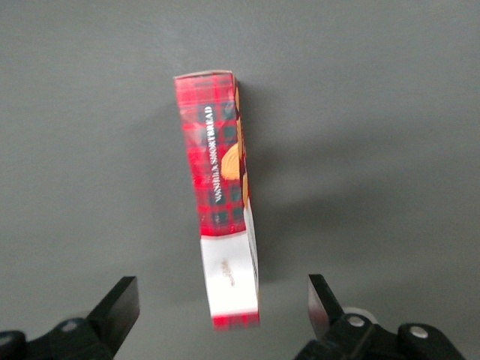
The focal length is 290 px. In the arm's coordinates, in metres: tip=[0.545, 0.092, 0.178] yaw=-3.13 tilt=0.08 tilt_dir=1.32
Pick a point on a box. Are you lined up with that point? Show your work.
Box: pixel (220, 172)
Spot straight below the gripper: (227, 229)
Offset right in the picture ≈ -0.005 m
Offset up in the picture ≈ 0.046 m
Picture right, in the arm's axes = (cos(yaw), sin(yaw)) = (cos(-3.13), sin(-3.13)) = (-1.000, -0.012)
Picture up, in the arm's axes = (-sin(yaw), cos(yaw)) = (0.012, -1.000)
Move = offset right * picture right + offset up * picture up = -0.005 * (-1.000, -0.012) + 0.046 * (0.012, -1.000) = (0.006, -0.046) m
New position = tip + move = (0.545, 0.092) + (0.006, -0.046) = (0.551, 0.046) m
Length of the move = sqrt(0.006^2 + (-0.046)^2) = 0.046 m
Lined up (within 0.02 m)? 0.046 >= 0.02, so no
